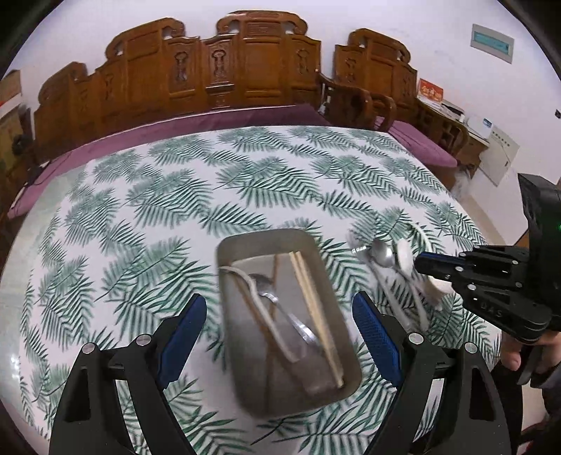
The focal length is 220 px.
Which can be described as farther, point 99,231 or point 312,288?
point 99,231

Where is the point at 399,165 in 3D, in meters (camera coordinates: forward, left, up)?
(0.535, -0.348, 0.213)

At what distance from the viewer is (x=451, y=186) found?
1.054m

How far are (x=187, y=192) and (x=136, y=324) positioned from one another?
26.4cm

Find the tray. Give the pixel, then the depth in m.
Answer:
(287, 327), 0.244 m

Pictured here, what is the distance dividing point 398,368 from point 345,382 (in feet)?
0.555

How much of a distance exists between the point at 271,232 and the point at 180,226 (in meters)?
0.169

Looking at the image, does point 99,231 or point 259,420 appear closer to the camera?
point 259,420

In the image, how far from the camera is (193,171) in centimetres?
43.8

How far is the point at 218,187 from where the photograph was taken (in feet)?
1.326

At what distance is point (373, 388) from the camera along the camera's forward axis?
7.68 inches

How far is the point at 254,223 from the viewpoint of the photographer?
350mm

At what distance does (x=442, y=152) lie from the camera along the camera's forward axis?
93.0 centimetres

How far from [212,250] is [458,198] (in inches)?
77.32

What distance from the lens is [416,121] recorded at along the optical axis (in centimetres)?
121.7

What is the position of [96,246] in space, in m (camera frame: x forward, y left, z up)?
(0.291, 0.340, -0.016)

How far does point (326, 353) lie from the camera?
0.739 feet

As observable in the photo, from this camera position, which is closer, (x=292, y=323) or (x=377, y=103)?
(x=292, y=323)
